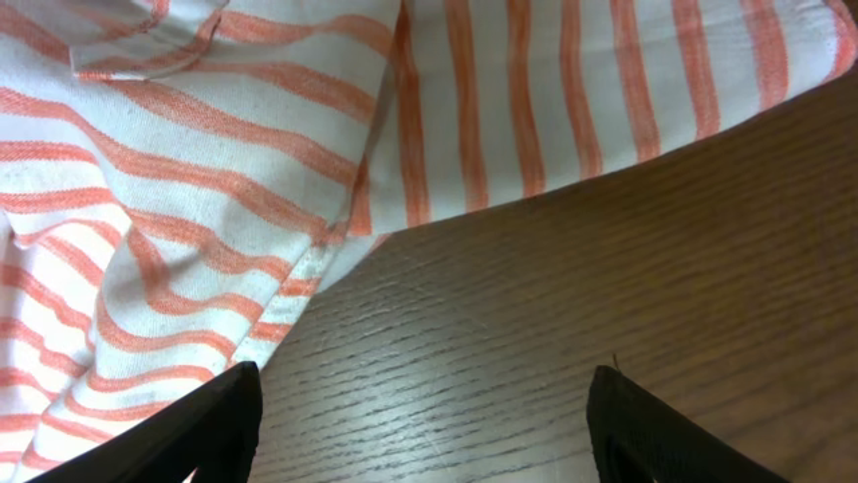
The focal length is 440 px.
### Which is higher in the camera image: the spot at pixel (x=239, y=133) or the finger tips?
In the camera image, the spot at pixel (x=239, y=133) appears higher than the finger tips.

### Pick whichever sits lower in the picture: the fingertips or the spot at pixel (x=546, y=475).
In the picture, the spot at pixel (x=546, y=475) appears lower than the fingertips.

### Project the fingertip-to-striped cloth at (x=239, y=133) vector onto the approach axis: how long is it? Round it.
The striped cloth at (x=239, y=133): 0.07m.

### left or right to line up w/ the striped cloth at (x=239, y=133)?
Left, as far as I can tell.

